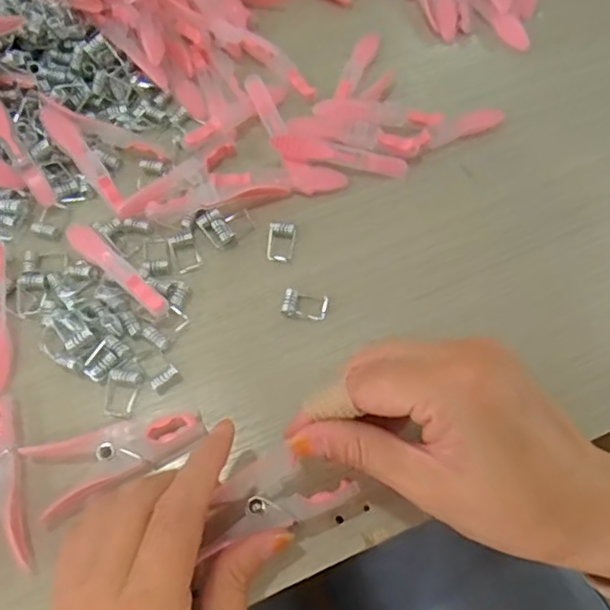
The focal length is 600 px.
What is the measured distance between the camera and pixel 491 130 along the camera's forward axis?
14.52 inches

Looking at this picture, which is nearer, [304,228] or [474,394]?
[474,394]

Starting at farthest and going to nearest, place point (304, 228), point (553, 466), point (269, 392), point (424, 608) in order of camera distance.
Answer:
point (424, 608) > point (304, 228) > point (269, 392) > point (553, 466)

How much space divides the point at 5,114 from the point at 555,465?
331mm

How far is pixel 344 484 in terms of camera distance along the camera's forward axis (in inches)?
10.11

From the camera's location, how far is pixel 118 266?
1.025ft

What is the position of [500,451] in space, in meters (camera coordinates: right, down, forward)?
(0.068, 0.052, 0.211)

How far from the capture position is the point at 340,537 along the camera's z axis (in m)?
0.269

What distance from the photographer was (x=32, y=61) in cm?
36.1

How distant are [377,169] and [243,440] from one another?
173mm

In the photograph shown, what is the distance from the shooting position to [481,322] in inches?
12.39

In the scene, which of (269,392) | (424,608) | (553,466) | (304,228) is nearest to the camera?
(553,466)

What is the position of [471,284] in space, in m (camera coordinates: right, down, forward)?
(0.090, -0.011, 0.324)

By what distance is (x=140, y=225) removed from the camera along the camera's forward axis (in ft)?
1.102

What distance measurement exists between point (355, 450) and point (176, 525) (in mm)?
71

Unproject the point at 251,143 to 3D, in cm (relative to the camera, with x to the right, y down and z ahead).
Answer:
(-3.2, -9.8, 36.4)

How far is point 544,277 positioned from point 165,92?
0.252m

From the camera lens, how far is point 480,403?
0.212 metres

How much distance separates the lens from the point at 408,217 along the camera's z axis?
1.130ft

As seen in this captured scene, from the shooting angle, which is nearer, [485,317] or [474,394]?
[474,394]

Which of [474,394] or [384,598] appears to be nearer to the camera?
[474,394]

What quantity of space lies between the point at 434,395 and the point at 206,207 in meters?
0.180

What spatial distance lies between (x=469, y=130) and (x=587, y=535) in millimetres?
245
